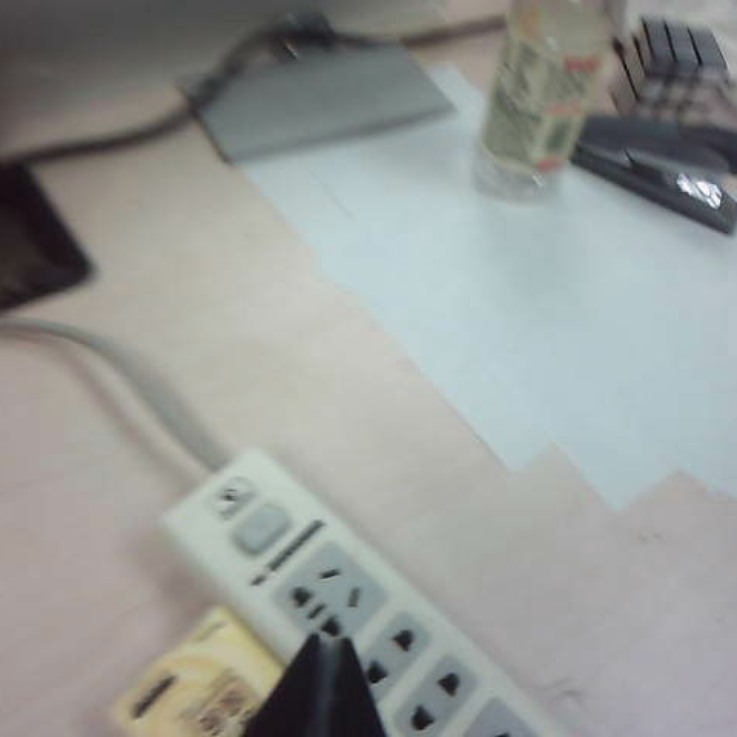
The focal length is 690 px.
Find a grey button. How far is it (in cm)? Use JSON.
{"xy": [266, 525], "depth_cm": 29.0}
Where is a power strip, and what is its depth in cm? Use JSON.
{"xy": [280, 556], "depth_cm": 28.4}
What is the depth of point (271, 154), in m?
0.475
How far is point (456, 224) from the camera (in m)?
0.462
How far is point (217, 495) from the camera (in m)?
0.295
